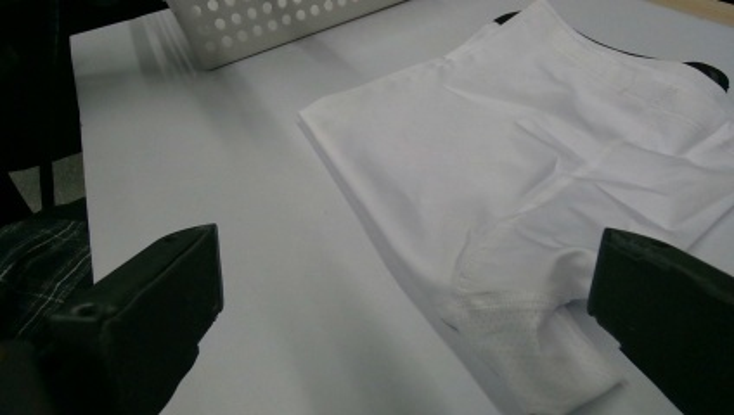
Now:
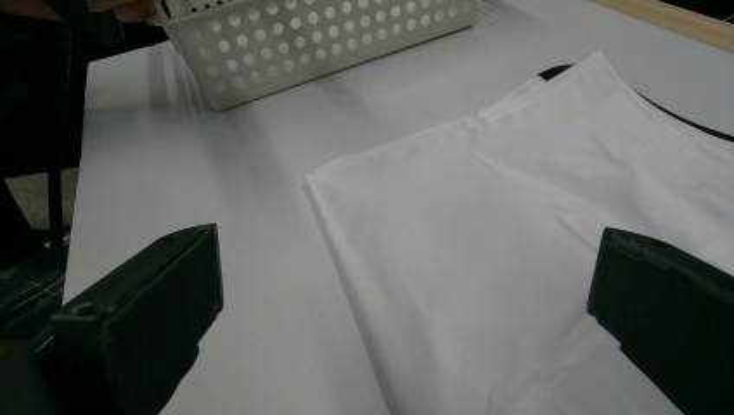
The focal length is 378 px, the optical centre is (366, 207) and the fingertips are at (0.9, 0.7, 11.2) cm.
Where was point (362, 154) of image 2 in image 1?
[346, 92]
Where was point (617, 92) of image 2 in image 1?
[558, 29]
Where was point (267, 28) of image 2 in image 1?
out of view
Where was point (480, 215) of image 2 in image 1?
[452, 128]
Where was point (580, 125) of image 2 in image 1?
[530, 57]
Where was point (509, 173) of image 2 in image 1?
[474, 97]
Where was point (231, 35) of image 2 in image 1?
out of view
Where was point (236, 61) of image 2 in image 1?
[224, 20]
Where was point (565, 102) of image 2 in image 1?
[516, 41]
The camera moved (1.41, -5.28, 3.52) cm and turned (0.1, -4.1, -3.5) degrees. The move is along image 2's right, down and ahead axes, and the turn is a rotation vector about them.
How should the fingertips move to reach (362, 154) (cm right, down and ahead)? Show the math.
Match in image 1: (346, 92)
Lens distortion: small
Corrected for the turn = (346, 92) rotated by (-0.1, 4.1, 3.5) degrees = (380, 93)
Shift in y = 93 - 154 = -61 px
Pixels from centre = 93 - 207 = -114 px
Depth = (focal length * move down - pixels from centre * move ahead) / shift = (378 * (-5.28) - (-114) * 3.52) / (-61) = (-1995.84 - (-401.28)) / (-61) = -1594.56 / (-61) = 26.1 cm
Right of the camera = (x - centre x) * depth / focal length = (362 - 366) * 26.1 / 378 = -0.3 cm
Down from the camera = (y - centre y) * depth / focal length = (154 - 207) * 26.1 / 378 = -3.7 cm
From the fingertips = (right, down, depth) - fingertips = (-0.3, -3.7, 26.1) - (0.9, 0.7, 11.2) = (-1.2, -4.4, 14.9) cm
Would closing now pinch that exact spot? no
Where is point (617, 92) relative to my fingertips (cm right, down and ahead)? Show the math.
Match in image 1: (558, 29)
Lens distortion: small
Corrected for the turn = (558, 29) rotated by (-0.1, 4.1, 3.5) degrees = (604, 36)
Shift in y = 36 - 92 = -56 px
Pixels from centre = 36 - 207 = -171 px
Depth = (focal length * move down - pixels from centre * move ahead) / shift = (378 * (-5.28) - (-171) * 3.52) / (-56) = (-1995.84 - (-601.92)) / (-56) = -1393.92 / (-56) = 24.9 cm
Right of the camera ≈ 16.7 cm
Down from the camera ≈ -7.7 cm
From the fingertips = (right, down, depth) - fingertips = (16.7, -7.7, 24.9) - (0.9, 0.7, 11.2) = (15.8, -8.4, 13.7) cm
Would closing now pinch that exact spot? no
